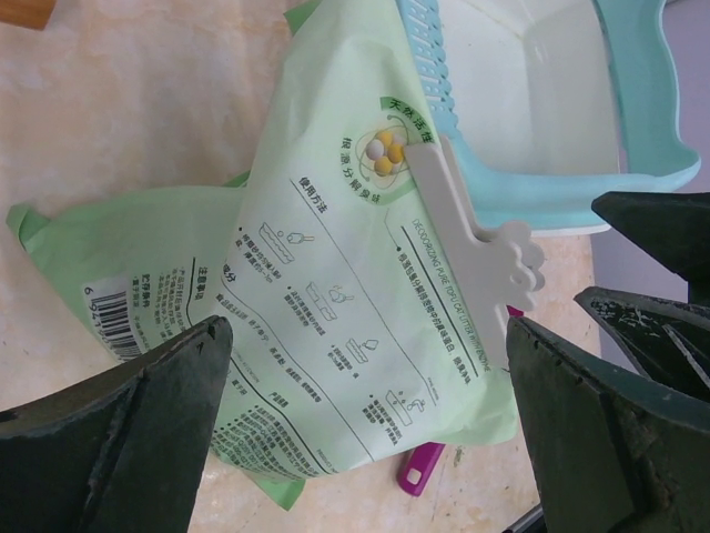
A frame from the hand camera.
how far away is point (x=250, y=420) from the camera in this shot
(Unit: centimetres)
approx. 25.8 centimetres
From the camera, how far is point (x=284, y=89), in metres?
approx. 0.201 metres
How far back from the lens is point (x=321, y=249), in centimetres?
approx. 22.5 centimetres
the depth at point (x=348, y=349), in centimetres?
approx. 26.2 centimetres
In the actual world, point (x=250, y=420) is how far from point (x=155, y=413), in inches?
approx. 6.6 inches
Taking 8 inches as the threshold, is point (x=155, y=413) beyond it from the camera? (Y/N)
N
